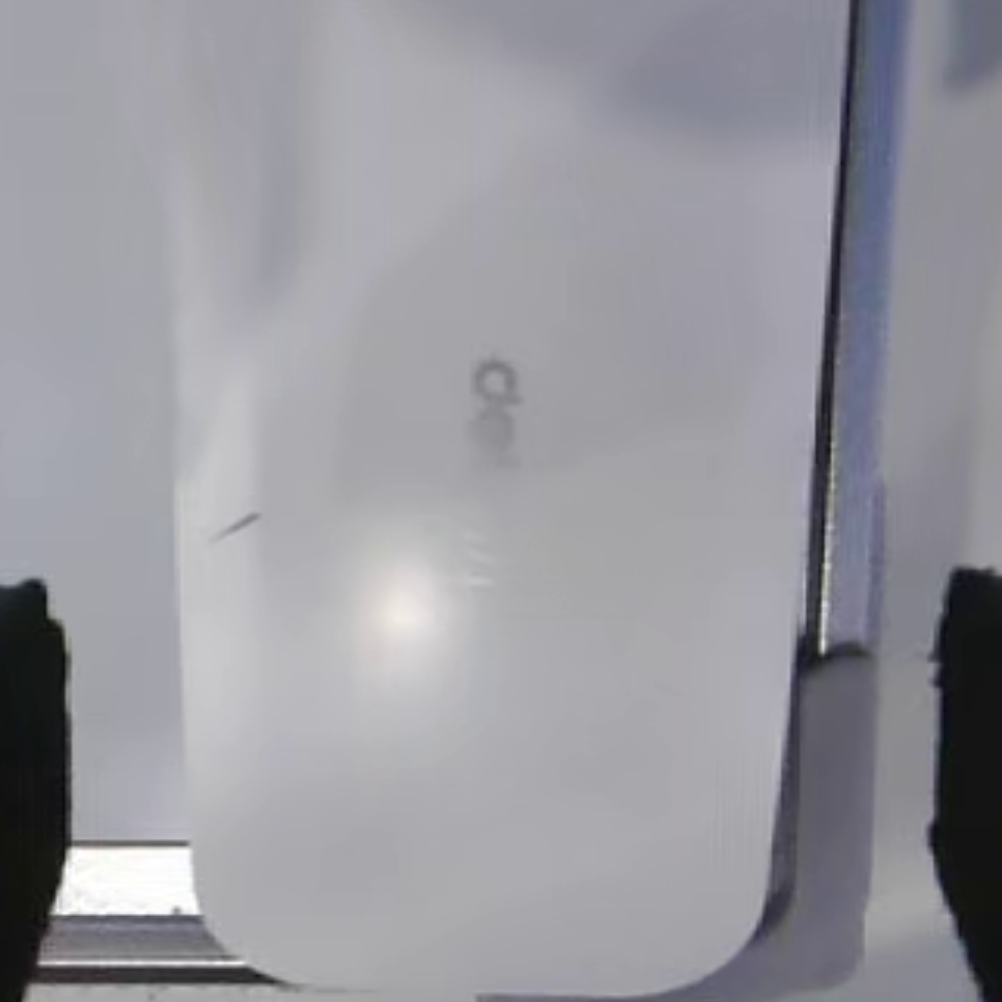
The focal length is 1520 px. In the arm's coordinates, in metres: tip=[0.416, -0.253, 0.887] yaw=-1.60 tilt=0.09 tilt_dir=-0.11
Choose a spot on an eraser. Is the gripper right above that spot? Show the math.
Eraser: at (499, 334)
Going straight down, the gripper lands at: (490, 542)
Gap right in the picture: about 0.001 m
Gap up in the picture: about 0.020 m
Picture right, in the arm's axes = (cos(yaw), sin(yaw)) = (cos(-1.60), sin(-1.60)) = (-0.029, -1.000)
Picture up, in the arm's axes = (-sin(yaw), cos(yaw)) = (1.000, -0.029)
Move = gap right * picture right + gap up * picture up = 0.001 * (-0.029, -1.000) + 0.020 * (1.000, -0.029) = (0.020, -0.002) m
Target = tip + move = (0.416, -0.253) + (0.020, -0.002) = (0.436, -0.255) m
Distance to move = sqrt(0.020^2 + (-0.002)^2) = 0.02010 m
Lined up (within 0.02 m)? 0.02010 >= 0.02, so no
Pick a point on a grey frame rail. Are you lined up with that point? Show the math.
Grey frame rail: at (875, 135)
Going straight down, the gripper lands at: (490, 542)
Gap right in the picture: about 0.044 m
Gap up in the picture: about 0.031 m
Picture right, in the arm's axes = (cos(yaw), sin(yaw)) = (cos(-1.60), sin(-1.60)) = (-0.029, -1.000)
Picture up, in the arm's axes = (-sin(yaw), cos(yaw)) = (1.000, -0.029)
Move = gap right * picture right + gap up * picture up = 0.044 * (-0.029, -1.000) + 0.031 * (1.000, -0.029) = (0.030, -0.045) m
Target = tip + move = (0.416, -0.253) + (0.030, -0.045) = (0.446, -0.298) m
Distance to move = sqrt(0.030^2 + (-0.045)^2) = 0.054 m
Lined up (within 0.02 m)? 0.054 >= 0.02, so no
